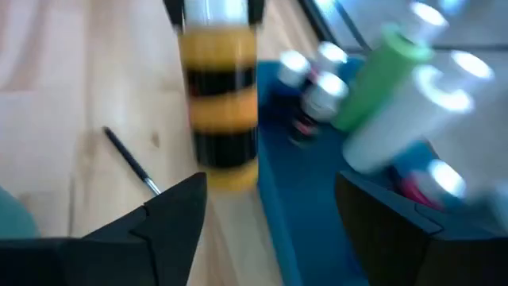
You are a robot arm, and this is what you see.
Operator: Before grasping, in my camera's picture, do I need to go up or down to point straight at the white cap @ (207, 12)?
Robot: up
Operator: Check: the yellow-ochre bottle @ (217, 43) lies to the left of the end effector?
Robot: yep
Operator: is the white cap @ (207, 12) more right than the gripper fingers
Robot: nope
